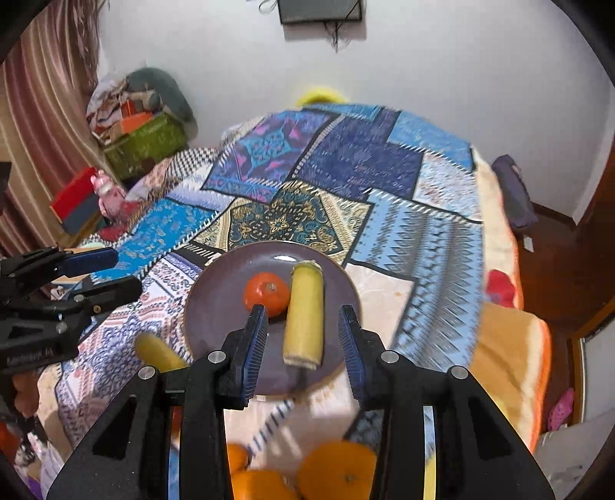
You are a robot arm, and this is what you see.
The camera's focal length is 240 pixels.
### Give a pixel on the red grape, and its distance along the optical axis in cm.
I can't spot any red grape.

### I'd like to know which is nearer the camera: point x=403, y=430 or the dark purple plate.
Closer: point x=403, y=430

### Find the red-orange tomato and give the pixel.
x=267, y=292

